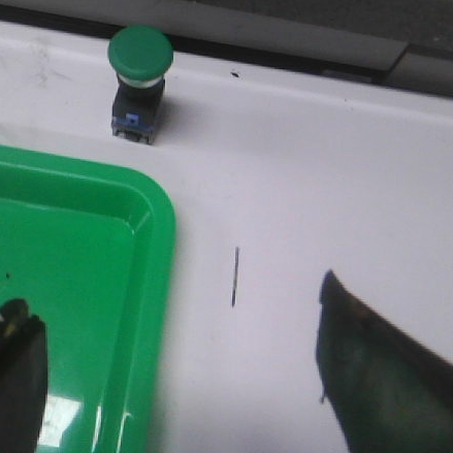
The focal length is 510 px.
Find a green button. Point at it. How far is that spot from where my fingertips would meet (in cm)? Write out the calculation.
Where the fingertips would meet: at (181, 332), depth ~ 11.7 cm
Green button: at (140, 51), depth ~ 29.2 cm
Ahead = object depth - fingertip depth = 29.2 - 11.7 = 17.5 cm
Right of the fingertips ~ -1.9 cm
Down from the fingertips ~ -11.4 cm
Total distance = sqrt(ahead**2 + right**2 + down**2) = sqrt(17.5**2 + (-1.9)**2 + (-11.4)**2) = 21.0 cm
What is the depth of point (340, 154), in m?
0.365
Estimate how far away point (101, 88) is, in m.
0.367
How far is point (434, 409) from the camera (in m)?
0.069
